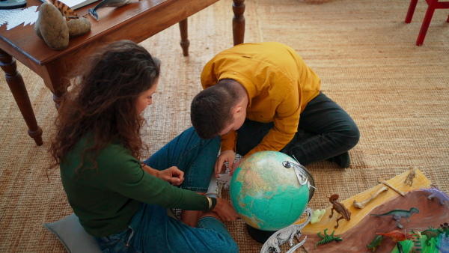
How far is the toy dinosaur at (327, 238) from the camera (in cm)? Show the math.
Endpoints: (314, 246), (342, 239)
Actual size ~ 12.2 cm
Size in the image = sqrt((342 - 314)**2 + (246 - 239)**2) = 29 px
Focal length ~ 390 px
Distance from the camera = focal length * actual size / size in the image = 390 * 12.2 / 29 = 164.1 cm
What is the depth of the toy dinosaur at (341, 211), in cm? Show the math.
Endpoints: (332, 194), (348, 221)
Actual size ~ 13.1 cm
Size in the image = sqrt((348 - 332)**2 + (221 - 194)**2) = 31 px
Distance from the camera = focal length * actual size / size in the image = 390 * 13.1 / 31 = 164.8 cm
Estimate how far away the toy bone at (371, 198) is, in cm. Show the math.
Endpoints: (353, 206), (388, 188)
Actual size ~ 17.8 cm
Size in the image = sqrt((388 - 353)**2 + (206 - 188)**2) = 39 px
Distance from the camera = focal length * actual size / size in the image = 390 * 17.8 / 39 = 178.0 cm
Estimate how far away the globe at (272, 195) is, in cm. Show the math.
Endpoints: (229, 189), (315, 189)
Actual size ~ 31.2 cm
Size in the image = 315 - 229 = 86 px
Distance from the camera = focal length * actual size / size in the image = 390 * 31.2 / 86 = 141.5 cm
